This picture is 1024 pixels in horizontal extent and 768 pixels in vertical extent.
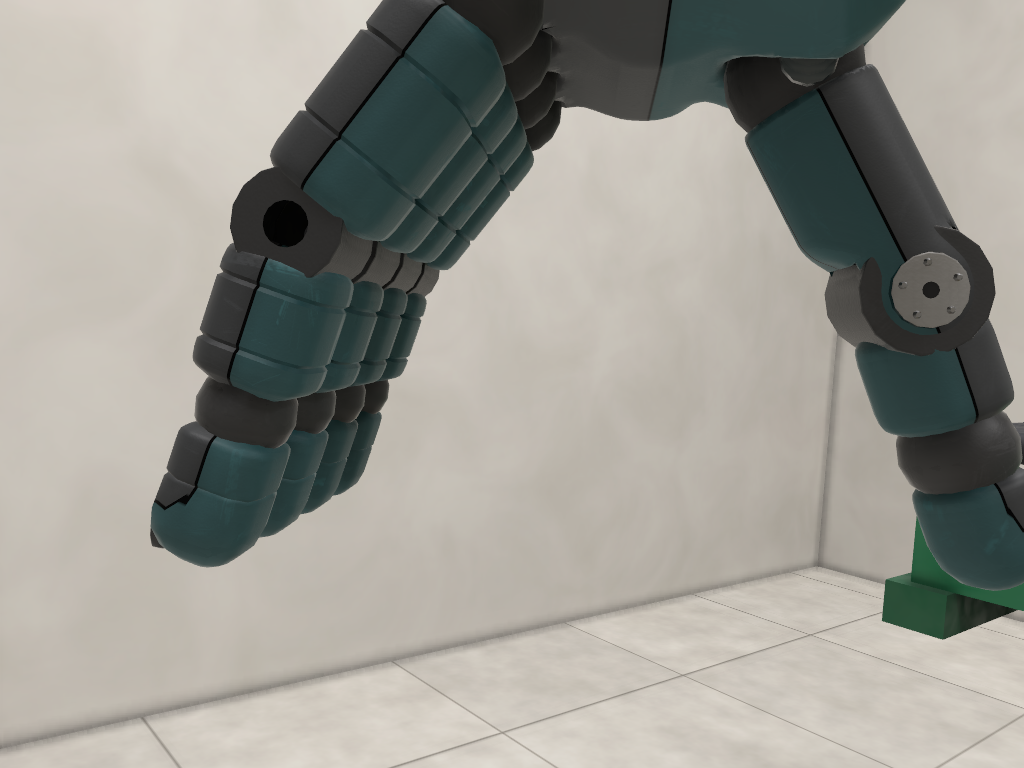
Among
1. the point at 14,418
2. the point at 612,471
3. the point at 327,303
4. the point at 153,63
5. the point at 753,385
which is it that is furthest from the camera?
the point at 753,385

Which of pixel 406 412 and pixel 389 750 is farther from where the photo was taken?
pixel 406 412

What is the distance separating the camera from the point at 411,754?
165.9 cm

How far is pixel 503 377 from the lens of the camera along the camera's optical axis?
2.28 m

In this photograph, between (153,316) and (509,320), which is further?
(509,320)

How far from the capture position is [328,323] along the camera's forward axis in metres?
0.18

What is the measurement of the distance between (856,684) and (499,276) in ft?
4.64

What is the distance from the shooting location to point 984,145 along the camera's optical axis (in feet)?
9.61

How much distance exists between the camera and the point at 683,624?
255.8cm

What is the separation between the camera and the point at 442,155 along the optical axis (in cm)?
18.4

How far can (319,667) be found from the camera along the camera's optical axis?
1.99 m

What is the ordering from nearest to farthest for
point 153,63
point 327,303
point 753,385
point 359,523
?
point 327,303, point 153,63, point 359,523, point 753,385

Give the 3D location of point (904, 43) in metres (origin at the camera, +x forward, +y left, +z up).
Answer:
(3.155, -1.480, 1.284)

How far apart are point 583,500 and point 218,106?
1461 mm

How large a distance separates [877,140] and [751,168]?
2.89 metres

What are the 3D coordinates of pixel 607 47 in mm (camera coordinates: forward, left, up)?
(206, -24, 83)

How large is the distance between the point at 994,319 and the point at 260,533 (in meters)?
3.21

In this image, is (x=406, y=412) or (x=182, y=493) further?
(x=406, y=412)

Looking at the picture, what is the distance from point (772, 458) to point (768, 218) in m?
0.88

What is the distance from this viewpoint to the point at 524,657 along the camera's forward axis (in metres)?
2.21

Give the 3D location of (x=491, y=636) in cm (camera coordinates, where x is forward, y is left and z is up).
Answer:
(232.6, 5.7, -70.2)

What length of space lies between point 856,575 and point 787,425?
66.8 centimetres

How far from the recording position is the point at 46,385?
1578 mm
